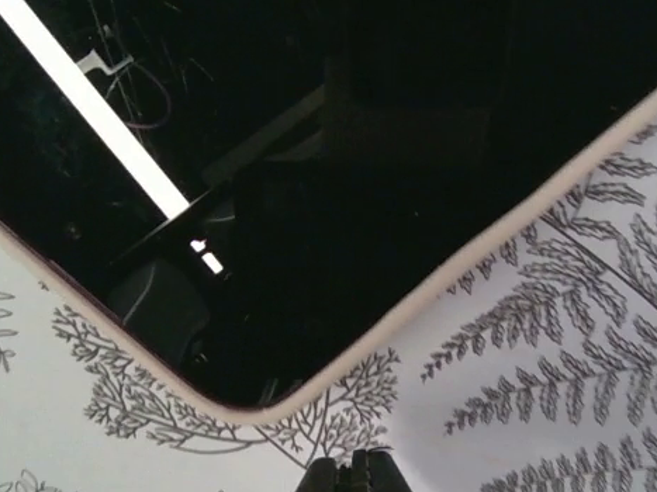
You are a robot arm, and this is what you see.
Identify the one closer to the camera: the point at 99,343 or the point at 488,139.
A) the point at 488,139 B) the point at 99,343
A) the point at 488,139
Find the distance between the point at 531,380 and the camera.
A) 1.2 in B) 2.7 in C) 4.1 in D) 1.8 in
C) 4.1 in
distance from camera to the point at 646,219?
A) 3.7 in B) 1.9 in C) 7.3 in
A) 3.7 in
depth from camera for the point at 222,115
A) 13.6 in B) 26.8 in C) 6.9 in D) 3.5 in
D) 3.5 in
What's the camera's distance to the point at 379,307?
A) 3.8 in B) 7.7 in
A) 3.8 in
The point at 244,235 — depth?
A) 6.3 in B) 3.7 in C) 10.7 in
B) 3.7 in
